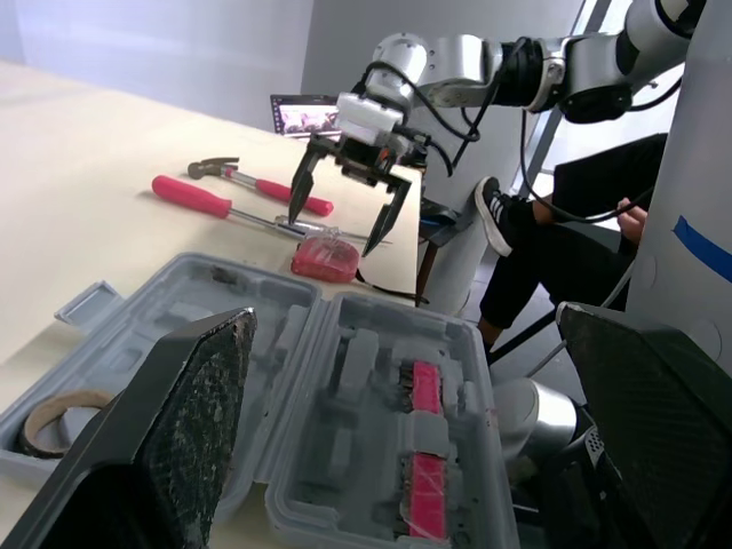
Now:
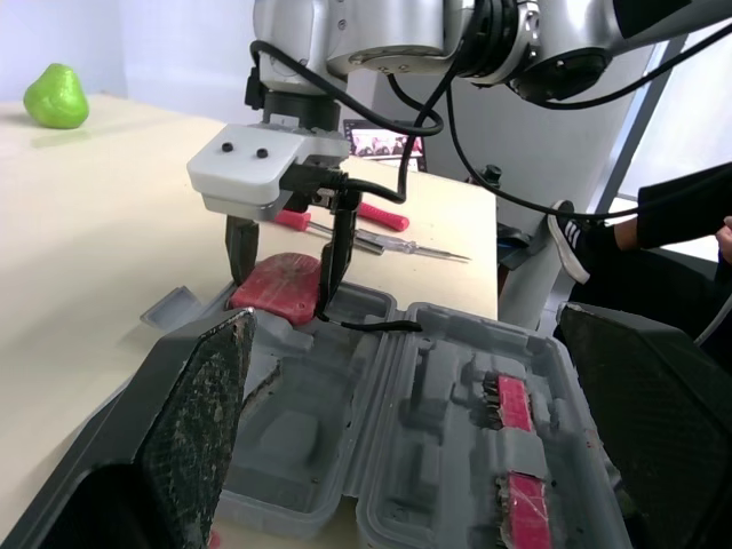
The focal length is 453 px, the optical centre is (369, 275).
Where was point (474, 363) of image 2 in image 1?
[393, 349]
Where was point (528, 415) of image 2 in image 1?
[438, 398]
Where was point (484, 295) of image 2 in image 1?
[403, 279]
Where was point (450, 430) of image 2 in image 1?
[364, 415]
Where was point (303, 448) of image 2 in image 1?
hidden
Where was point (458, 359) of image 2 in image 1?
[378, 346]
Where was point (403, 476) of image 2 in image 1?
[317, 462]
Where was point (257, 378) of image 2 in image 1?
hidden
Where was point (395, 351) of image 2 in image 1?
[316, 340]
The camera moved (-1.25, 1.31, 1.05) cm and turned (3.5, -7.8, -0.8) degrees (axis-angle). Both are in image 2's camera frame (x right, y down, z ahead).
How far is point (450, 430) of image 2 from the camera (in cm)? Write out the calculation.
Same point in image 1: (364, 415)
Lens distortion: small
Without the rotation = (364, 415) rotated by (-3.5, 7.8, 0.8) degrees = (424, 448)
Disparity in x = 424 − 450 = -26 px
Pixels from centre = 424 − 369 = 55 px
Depth = (focal length × move right − pixels from centre × move ahead) / disparity = (453 × (-1.25) − 55 × 1.05) / (-26) = (-566.25 − 57.75) / (-26) = -624 / (-26) = 24.0 cm
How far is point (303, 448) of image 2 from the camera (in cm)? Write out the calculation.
Same point in image 1: hidden, so can't triangulate
Estimated depth ≈ 20.8 cm
